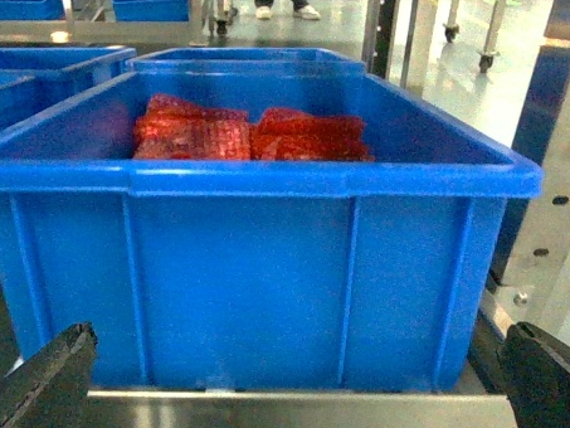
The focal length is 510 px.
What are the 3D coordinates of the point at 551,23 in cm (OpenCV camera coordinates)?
(19.0, -13.6, 37.6)

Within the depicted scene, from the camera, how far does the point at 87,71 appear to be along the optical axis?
0.818 m

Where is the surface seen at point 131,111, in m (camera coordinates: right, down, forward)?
(-0.204, -0.136, 0.656)

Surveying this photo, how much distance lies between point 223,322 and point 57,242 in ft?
0.381

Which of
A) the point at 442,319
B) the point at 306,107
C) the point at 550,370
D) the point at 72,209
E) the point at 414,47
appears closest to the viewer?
the point at 550,370

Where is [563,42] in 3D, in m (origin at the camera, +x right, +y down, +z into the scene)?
(0.191, -0.119, 0.363)

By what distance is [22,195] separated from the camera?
284 millimetres

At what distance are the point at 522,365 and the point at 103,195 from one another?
24.2 centimetres

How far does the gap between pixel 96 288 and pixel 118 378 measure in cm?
7.5

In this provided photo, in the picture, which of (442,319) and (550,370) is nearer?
(550,370)

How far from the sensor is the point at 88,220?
29.1 cm

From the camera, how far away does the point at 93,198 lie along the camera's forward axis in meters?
0.285

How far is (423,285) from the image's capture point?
1.062ft

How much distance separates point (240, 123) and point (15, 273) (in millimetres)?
400

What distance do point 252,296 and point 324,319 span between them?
0.050 metres

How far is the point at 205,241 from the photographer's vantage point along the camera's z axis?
0.301 metres

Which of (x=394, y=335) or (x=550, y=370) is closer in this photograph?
(x=550, y=370)

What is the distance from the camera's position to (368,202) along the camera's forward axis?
294 mm

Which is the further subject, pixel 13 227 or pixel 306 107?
pixel 306 107

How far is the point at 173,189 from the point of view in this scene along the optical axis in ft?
0.898

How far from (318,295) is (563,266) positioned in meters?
0.259

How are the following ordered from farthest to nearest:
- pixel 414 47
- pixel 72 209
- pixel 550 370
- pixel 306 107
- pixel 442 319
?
1. pixel 414 47
2. pixel 306 107
3. pixel 442 319
4. pixel 72 209
5. pixel 550 370

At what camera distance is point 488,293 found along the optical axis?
45.1 cm
